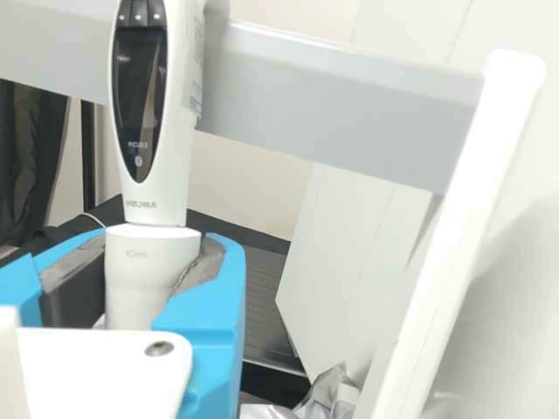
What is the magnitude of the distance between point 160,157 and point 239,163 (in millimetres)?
905

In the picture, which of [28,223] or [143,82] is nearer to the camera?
[143,82]

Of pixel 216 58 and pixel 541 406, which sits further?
pixel 541 406

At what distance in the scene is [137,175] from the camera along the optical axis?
4.41 inches

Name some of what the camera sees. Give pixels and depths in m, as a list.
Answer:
- pipette [157, 187]: 0.113 m

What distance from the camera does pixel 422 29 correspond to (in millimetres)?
290

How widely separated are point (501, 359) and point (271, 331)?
362 mm

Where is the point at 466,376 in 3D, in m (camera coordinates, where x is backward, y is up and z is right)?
(-0.243, -0.106, 0.116)

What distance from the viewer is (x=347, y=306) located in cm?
36.1

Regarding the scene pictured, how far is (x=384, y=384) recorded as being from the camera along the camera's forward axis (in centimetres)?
18.0

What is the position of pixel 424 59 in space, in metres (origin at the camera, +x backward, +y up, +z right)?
(-0.285, 0.111, 0.105)

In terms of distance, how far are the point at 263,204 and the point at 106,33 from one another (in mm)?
857

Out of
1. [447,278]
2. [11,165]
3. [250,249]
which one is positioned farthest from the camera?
[11,165]

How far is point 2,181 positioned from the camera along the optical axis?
113.4 centimetres

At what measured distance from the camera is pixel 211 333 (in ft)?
0.249

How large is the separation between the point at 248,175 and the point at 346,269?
67.9 cm

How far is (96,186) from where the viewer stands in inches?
45.87

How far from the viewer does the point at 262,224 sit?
1.056 m
